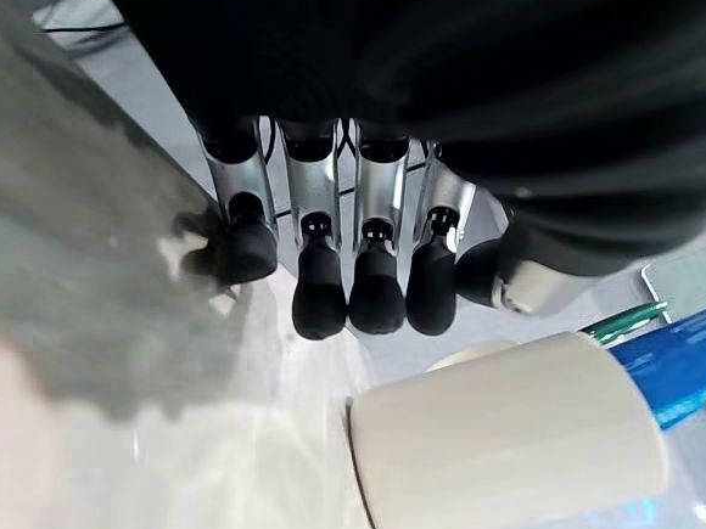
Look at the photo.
Distance from camera: which is greater, pixel (100,418) or pixel (269,315)?
[A] pixel (269,315)
[B] pixel (100,418)
A
Compute the depth of pixel (555,297) in camera coordinates.
[A] 10 cm
[B] 15 cm
A
Identify the one closer to the camera: pixel (87,134) or pixel (633,467).
[A] pixel (633,467)
[B] pixel (87,134)
B
How far from the camera would you say pixel (560,275) is?
[A] 4 cm
[B] 9 cm
[C] 1 cm
[D] 2 cm
B
In this picture, how far from the camera is pixel (34,168)?
[A] 13 cm
[B] 4 cm
[C] 7 cm
C
